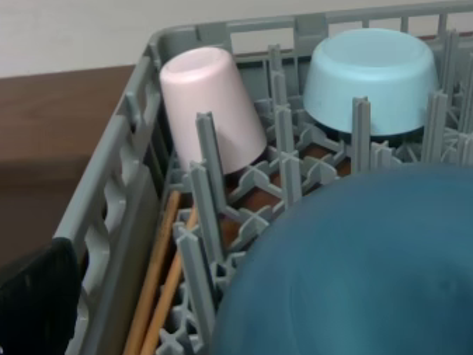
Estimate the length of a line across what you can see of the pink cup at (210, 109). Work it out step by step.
Physical size ~ 9.8 cm
Endpoints: (192, 51), (230, 171)
Size in pixels = sqrt((230 - 192)**2 + (171 - 51)**2) = 126 px
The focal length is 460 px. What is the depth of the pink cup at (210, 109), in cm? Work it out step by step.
Depth = focal length * physical size / size in pixels = 460 * 9.8 / 126 = 35.8 cm
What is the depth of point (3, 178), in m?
0.400
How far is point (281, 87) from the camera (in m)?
0.411
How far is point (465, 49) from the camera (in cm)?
42.5
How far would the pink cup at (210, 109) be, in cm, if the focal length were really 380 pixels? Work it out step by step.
Depth = focal length * physical size / size in pixels = 380 * 9.8 / 126 = 29.6 cm
